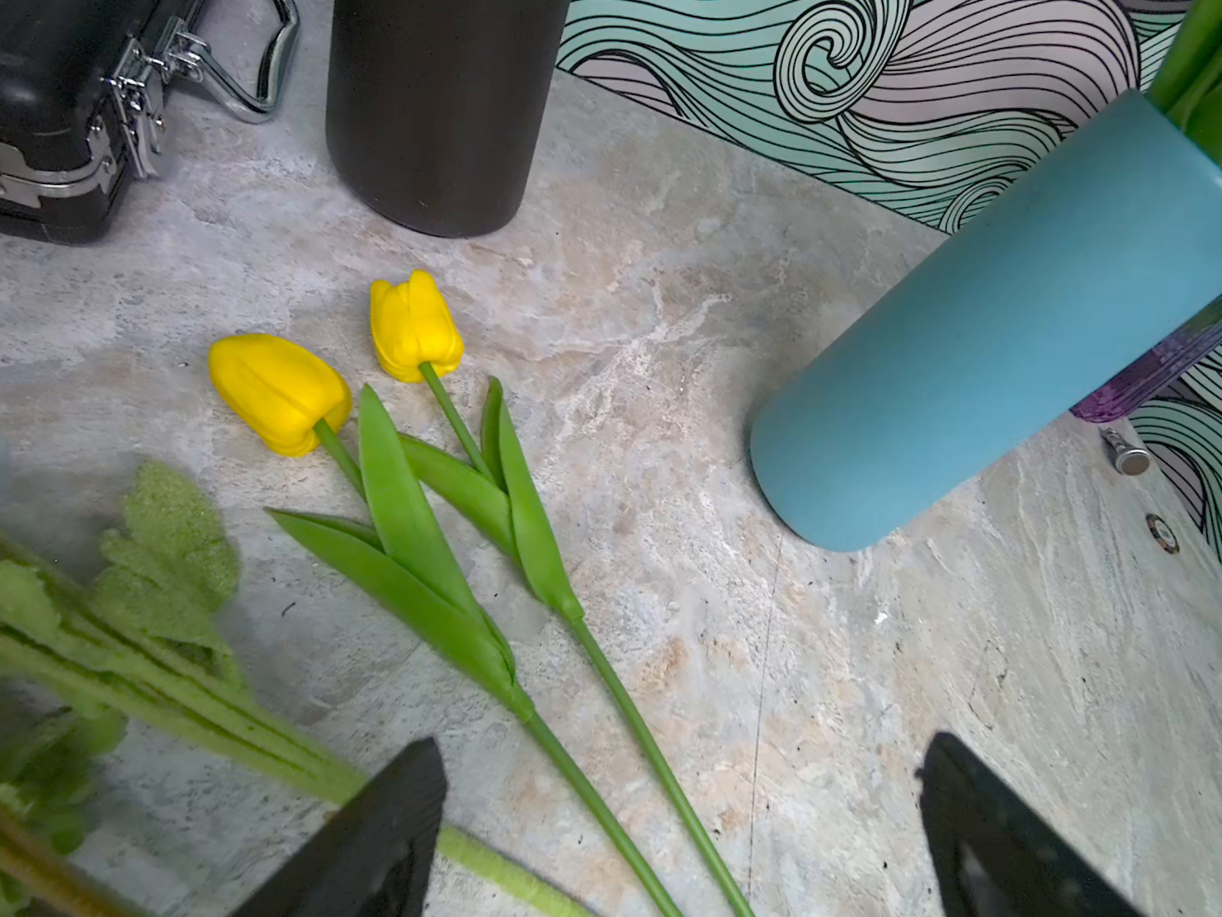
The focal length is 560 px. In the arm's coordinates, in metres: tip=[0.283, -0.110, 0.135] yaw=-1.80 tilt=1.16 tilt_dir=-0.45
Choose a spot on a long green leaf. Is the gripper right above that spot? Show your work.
Long green leaf: pixel (398, 505)
Spot straight below the gripper: (508, 817)
Error right in the picture: about -0.062 m
Error up in the picture: about 0.085 m
Picture right, in the arm's axes = (cos(yaw), sin(yaw)) = (cos(-1.80), sin(-1.80)) = (-0.227, -0.974)
Picture up, in the arm's axes = (-sin(yaw), cos(yaw)) = (0.974, -0.227)
Move = error right * picture right + error up * picture up = -0.062 * (-0.227, -0.974) + 0.085 * (0.974, -0.227) = (0.097, 0.041) m
Target = tip + move = (0.283, -0.110) + (0.097, 0.041) = (0.380, -0.069) m
Distance to move = sqrt(0.097^2 + 0.041^2) = 0.105 m
Lined up (within 0.02 m)? 0.105 >= 0.02, so no
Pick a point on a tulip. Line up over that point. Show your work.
Tulip: pixel (276, 385)
Spot straight below the gripper: (508, 817)
Error right in the picture: about -0.111 m
Error up in the picture: about 0.115 m
Picture right, in the arm's axes = (cos(yaw), sin(yaw)) = (cos(-1.80), sin(-1.80)) = (-0.227, -0.974)
Picture up, in the arm's axes = (-sin(yaw), cos(yaw)) = (0.974, -0.227)
Move = error right * picture right + error up * picture up = -0.111 * (-0.227, -0.974) + 0.115 * (0.974, -0.227) = (0.137, 0.082) m
Target = tip + move = (0.283, -0.110) + (0.137, 0.082) = (0.420, -0.028) m
Distance to move = sqrt(0.137^2 + 0.082^2) = 0.160 m
Lined up before the move (within 0.02 m)? 0.160 >= 0.02, so no
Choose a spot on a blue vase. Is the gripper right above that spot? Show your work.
Blue vase: pixel (1118, 237)
Spot straight below the gripper: (508, 817)
Error right in the picture: about 0.134 m
Error up in the picture: about 0.146 m
Picture right, in the arm's axes = (cos(yaw), sin(yaw)) = (cos(-1.80), sin(-1.80)) = (-0.227, -0.974)
Picture up, in the arm's axes = (-sin(yaw), cos(yaw)) = (0.974, -0.227)
Move = error right * picture right + error up * picture up = 0.134 * (-0.227, -0.974) + 0.146 * (0.974, -0.227) = (0.112, -0.164) m
Target = tip + move = (0.283, -0.110) + (0.112, -0.164) = (0.395, -0.274) m
Distance to move = sqrt(0.112^2 + (-0.164)^2) = 0.199 m
Lined up (within 0.02 m)? 0.199 >= 0.02, so no
